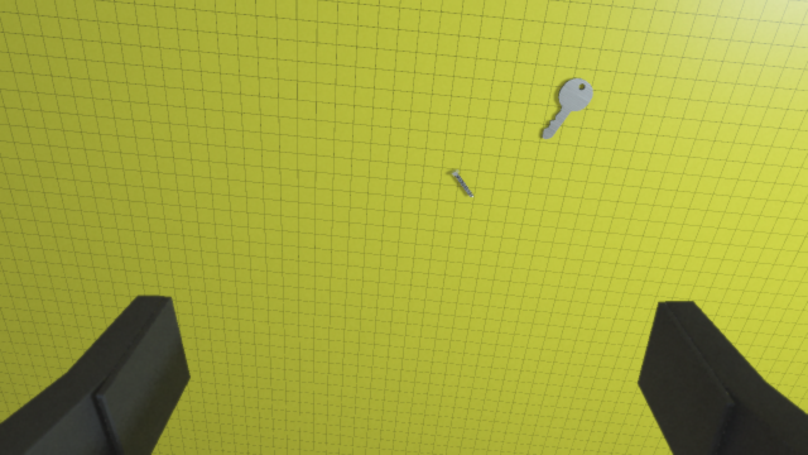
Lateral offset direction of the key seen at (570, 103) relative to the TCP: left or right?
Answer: Right.
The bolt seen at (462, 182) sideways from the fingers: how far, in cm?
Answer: Right 3.2cm.
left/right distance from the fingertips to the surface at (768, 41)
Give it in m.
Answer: Right 0.201m.
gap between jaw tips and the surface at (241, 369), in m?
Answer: 0.371m.
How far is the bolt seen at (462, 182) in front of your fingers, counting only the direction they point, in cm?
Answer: 23.8cm.
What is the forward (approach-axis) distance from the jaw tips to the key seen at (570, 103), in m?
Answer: 0.236m.
